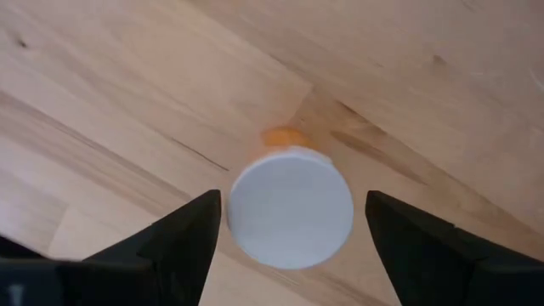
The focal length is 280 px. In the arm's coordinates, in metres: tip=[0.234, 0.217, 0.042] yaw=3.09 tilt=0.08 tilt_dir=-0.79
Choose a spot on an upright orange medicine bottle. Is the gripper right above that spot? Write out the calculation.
Upright orange medicine bottle: pixel (290, 204)
Spot straight below the gripper: (298, 200)
Gap right in the picture: about -0.003 m
Gap up in the picture: about 0.006 m
Picture right, in the arm's axes = (cos(yaw), sin(yaw)) = (cos(3.09), sin(3.09)) = (-0.999, 0.052)
Picture up, in the arm's axes = (-sin(yaw), cos(yaw)) = (-0.052, -0.999)
Move = gap right * picture right + gap up * picture up = -0.003 * (-0.999, 0.052) + 0.006 * (-0.052, -0.999) = (0.003, -0.006) m
Target = tip + move = (0.234, 0.217) + (0.003, -0.006) = (0.237, 0.211) m
Length of the move = sqrt(0.003^2 + (-0.006)^2) = 0.007 m
Lined up (within 0.02 m)? 0.007 < 0.02, so yes
